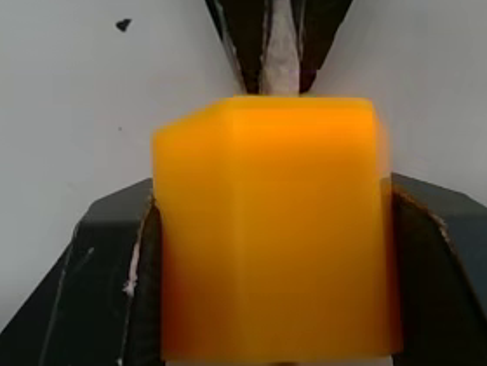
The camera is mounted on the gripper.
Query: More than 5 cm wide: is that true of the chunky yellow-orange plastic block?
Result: No
